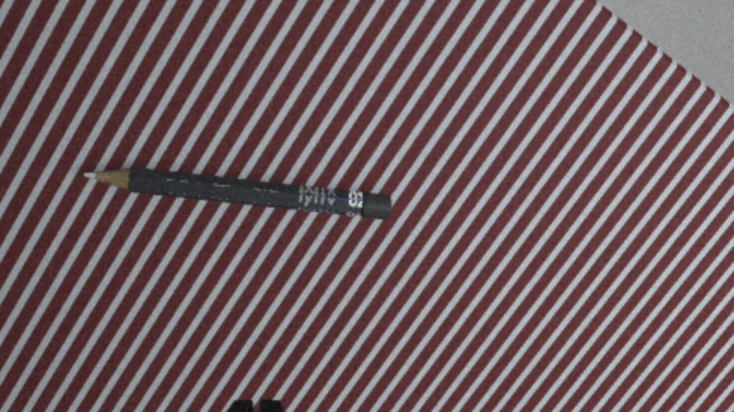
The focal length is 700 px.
What distance separates the point at (719,57) from the camera, in centimeters?
Answer:
~104.8 centimetres
What distance separates the point at (131,155) from the camera, in centimeters?
Answer:
~28.3 centimetres
What distance separates the point at (599,227) from the camera, in centimeters?
Answer:
~31.7 centimetres
